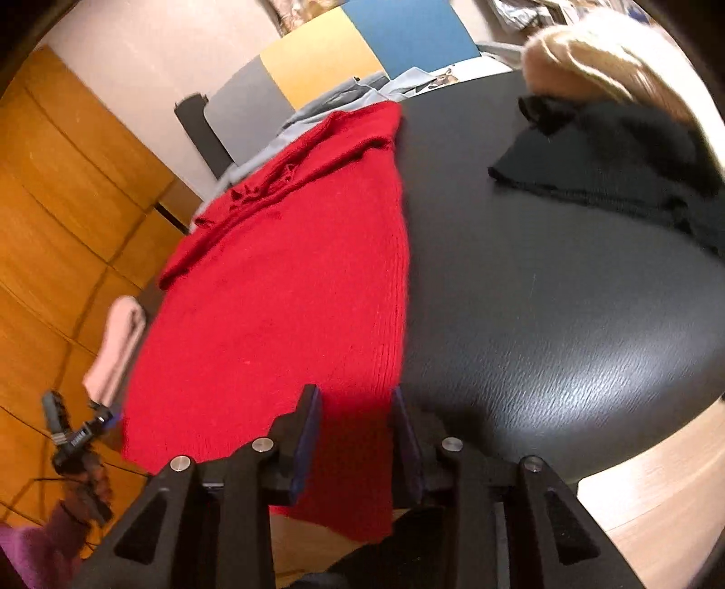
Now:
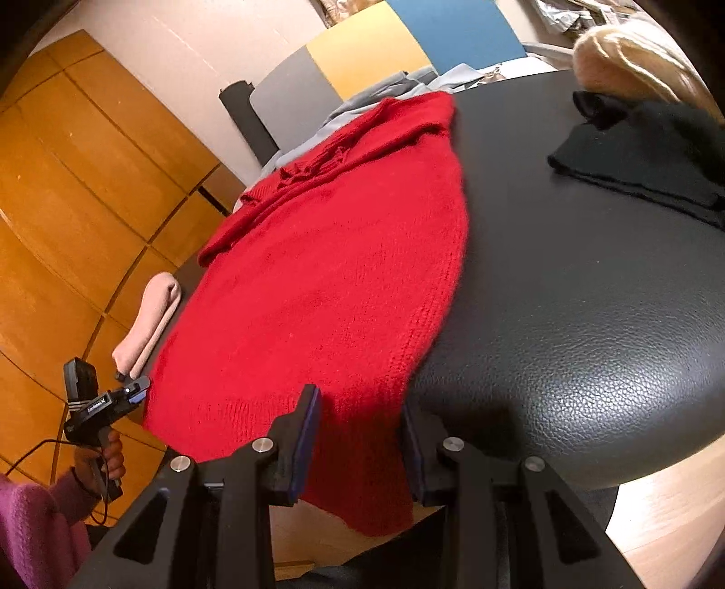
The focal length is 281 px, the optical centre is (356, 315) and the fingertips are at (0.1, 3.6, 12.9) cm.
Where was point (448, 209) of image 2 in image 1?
[389, 228]
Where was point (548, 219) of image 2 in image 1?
[488, 233]
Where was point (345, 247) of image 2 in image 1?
[293, 271]
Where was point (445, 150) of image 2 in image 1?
[389, 165]
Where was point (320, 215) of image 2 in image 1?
[271, 238]
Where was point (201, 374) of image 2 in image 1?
[171, 402]
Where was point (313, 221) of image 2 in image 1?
[265, 243]
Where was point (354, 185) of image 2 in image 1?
[302, 204]
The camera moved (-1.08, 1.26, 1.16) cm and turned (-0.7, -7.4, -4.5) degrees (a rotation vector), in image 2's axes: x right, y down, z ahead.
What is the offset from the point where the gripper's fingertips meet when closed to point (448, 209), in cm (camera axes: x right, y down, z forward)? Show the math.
In image 1: (389, 228)
Lens distortion: too large to triangulate
Depth by eye ≈ 18.3 cm
Right of the camera ≈ 6.6 cm
Down from the camera ≈ -7.6 cm
From the fingertips = (right, down, depth) − fingertips = (6.6, -7.6, 18.3) − (0.1, 3.6, 12.9) = (6.5, -11.2, 5.4) cm
Would closing now pinch that exact spot? no
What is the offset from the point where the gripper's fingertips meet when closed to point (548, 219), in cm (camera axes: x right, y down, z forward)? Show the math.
In image 1: (488, 233)
Lens distortion: too large to triangulate
Depth by eye ≈ 14.4 cm
Right of the camera ≈ 12.6 cm
Down from the camera ≈ -6.3 cm
From the fingertips = (right, down, depth) − fingertips = (12.6, -6.3, 14.4) − (0.1, 3.6, 12.9) = (12.5, -9.9, 1.5) cm
Would closing now pinch that exact spot? no
